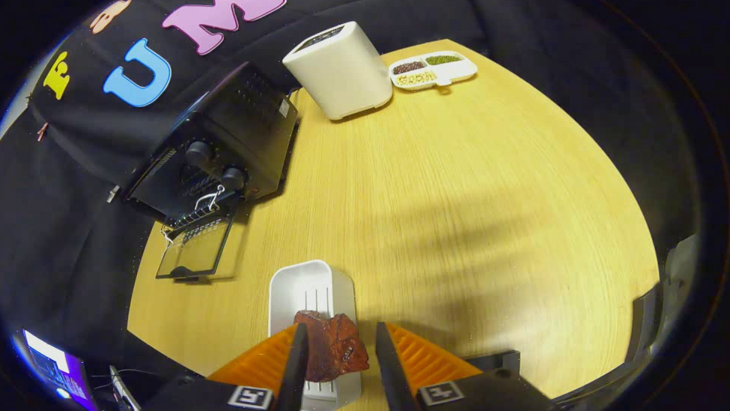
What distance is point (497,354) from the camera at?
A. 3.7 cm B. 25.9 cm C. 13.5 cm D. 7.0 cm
C
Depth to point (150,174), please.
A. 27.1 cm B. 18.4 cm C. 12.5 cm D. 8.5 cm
A
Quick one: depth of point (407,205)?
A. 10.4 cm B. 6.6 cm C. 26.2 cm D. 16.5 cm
C
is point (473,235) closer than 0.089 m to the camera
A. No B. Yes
A
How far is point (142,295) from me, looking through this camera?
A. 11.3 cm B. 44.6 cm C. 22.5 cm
B
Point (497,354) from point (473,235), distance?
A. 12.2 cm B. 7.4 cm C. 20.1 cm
A
